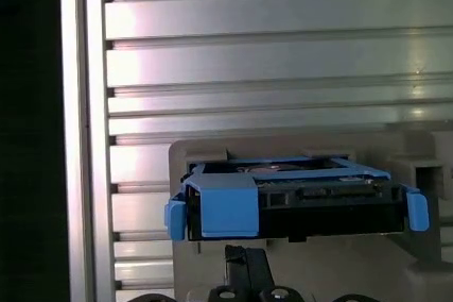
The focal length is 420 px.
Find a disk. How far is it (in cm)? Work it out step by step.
Location: (306, 201)
Endpoints: (167, 203), (423, 196)
Apparent span = √((423 - 167)² + (203 - 196)²) = 256 px
Physical span ≈ 11.3 cm
Depth = focal length × physical span / apparent span = 420 × 11.3 / 256 = 18.5 cm
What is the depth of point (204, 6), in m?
0.35
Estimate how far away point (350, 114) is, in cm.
34.9
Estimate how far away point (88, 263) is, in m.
0.35
